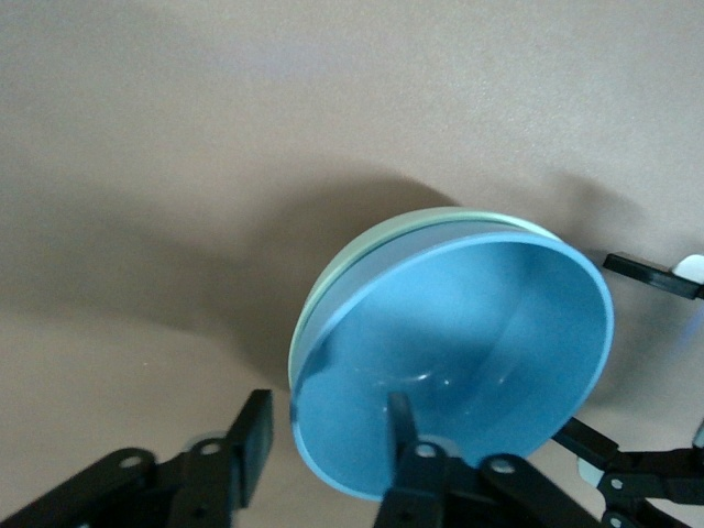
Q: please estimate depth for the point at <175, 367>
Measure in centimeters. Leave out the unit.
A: 22.9
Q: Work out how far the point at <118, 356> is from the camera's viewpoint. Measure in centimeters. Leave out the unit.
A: 22.2
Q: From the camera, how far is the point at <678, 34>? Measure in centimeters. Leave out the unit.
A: 19.0
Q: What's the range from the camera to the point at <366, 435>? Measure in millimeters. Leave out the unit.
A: 205
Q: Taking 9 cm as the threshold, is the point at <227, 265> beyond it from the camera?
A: yes
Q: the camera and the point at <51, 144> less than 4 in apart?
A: no
